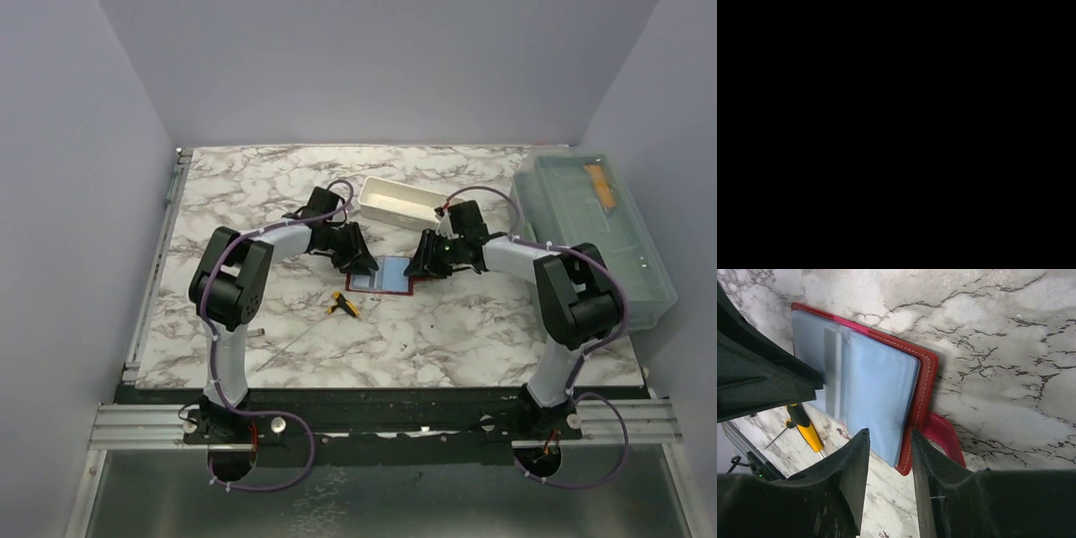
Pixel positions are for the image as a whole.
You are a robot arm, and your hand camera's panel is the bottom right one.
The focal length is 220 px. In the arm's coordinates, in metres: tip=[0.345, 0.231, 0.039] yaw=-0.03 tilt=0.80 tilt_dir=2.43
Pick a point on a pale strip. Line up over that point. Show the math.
Pale strip: pixel (838, 373)
Going straight down, the gripper lands at: (901, 426)
Offset right in the image ≈ -0.068 m
Offset up in the image ≈ 0.029 m
Image right, in the arm's axes = (cos(yaw), sin(yaw)) = (cos(-0.03), sin(-0.03)) = (1.000, -0.030)
Image up, in the arm's axes = (-sin(yaw), cos(yaw)) = (0.030, 1.000)
Move = offset right × image right + offset up × image up = -0.068 × (1.000, -0.030) + 0.029 × (0.030, 1.000) = (-0.067, 0.031) m
New position = tip + move = (0.345, 0.231) + (-0.067, 0.031) = (0.278, 0.262) m
Length of the move = √((-0.067)² + 0.031²) = 0.074 m
Lined up to begin with (within 0.02 m)? 0.074 ≥ 0.02, so no
